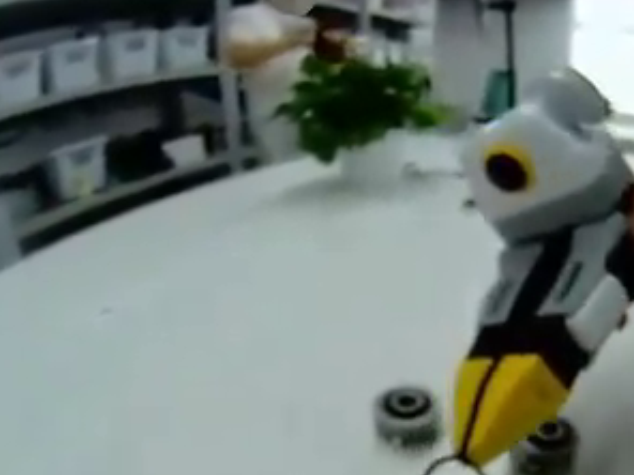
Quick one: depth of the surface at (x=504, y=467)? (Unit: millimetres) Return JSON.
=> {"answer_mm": 216}
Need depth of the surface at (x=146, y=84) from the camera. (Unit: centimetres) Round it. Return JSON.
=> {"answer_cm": 226}
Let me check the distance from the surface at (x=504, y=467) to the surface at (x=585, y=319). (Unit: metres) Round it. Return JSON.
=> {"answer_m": 0.11}
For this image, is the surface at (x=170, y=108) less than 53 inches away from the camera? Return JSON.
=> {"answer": false}
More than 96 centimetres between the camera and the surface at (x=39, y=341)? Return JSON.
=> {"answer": false}
